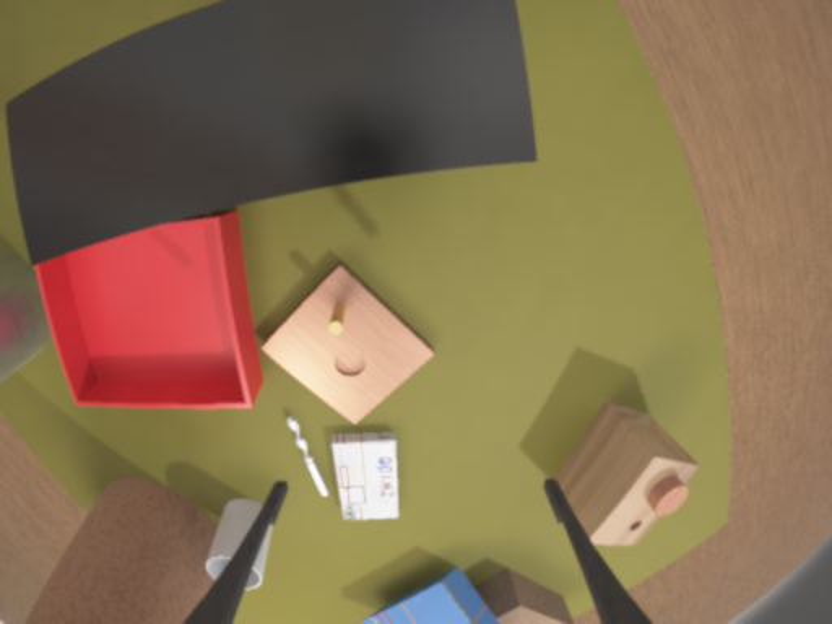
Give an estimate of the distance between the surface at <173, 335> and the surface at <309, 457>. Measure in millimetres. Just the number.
107
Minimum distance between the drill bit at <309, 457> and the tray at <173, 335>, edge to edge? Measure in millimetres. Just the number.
24
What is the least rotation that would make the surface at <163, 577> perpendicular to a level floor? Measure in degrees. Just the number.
1
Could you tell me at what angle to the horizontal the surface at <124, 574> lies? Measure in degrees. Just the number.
89
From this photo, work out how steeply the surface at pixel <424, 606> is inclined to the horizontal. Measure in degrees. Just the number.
47
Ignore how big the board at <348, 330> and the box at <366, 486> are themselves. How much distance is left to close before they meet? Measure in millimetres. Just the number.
12
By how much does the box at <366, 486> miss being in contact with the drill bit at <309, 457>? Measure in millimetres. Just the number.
8
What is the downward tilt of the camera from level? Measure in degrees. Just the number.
69
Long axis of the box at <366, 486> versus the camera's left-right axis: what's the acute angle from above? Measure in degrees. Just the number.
90
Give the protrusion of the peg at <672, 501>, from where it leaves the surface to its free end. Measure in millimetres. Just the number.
11
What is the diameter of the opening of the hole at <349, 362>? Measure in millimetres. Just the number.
16
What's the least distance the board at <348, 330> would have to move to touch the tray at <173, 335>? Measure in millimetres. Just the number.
4
